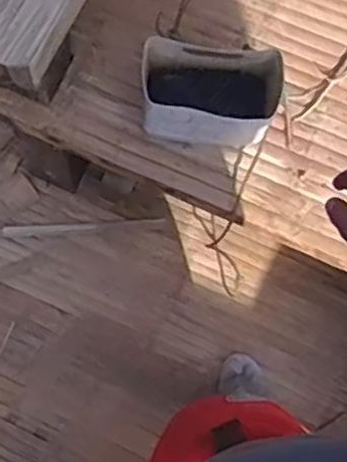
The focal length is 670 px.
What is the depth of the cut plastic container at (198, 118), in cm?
98.7
